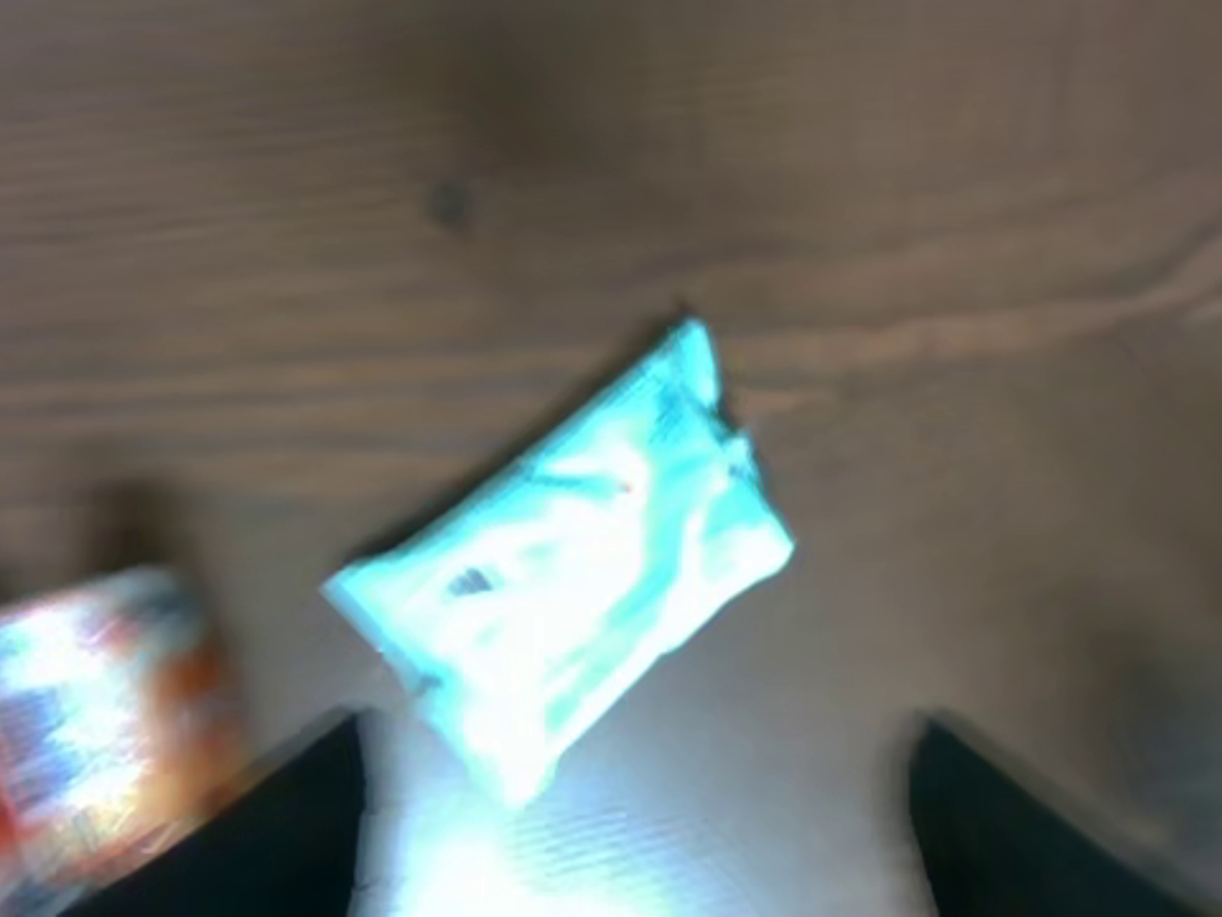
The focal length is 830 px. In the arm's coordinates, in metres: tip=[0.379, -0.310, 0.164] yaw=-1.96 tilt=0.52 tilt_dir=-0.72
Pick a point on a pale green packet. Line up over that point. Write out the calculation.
Pale green packet: at (561, 582)
Spot straight below the gripper: (534, 592)
Offset right in the image ≈ 0.009 m
Offset up in the image ≈ 0.002 m
Image right, in the arm's axes = (cos(yaw), sin(yaw)) = (cos(-1.96), sin(-1.96)) = (-0.379, -0.925)
Image up, in the arm's axes = (-sin(yaw), cos(yaw)) = (0.925, -0.379)
Move = offset right × image right + offset up × image up = 0.009 × (-0.379, -0.925) + 0.002 × (0.925, -0.379) = (-0.002, -0.009) m
New position = tip + move = (0.379, -0.310) + (-0.002, -0.009) = (0.377, -0.319) m
Length of the move = √((-0.002)² + (-0.009)²) = 0.009 m
Lined up to begin with (within 0.02 m)? 0.009 < 0.02, so yes
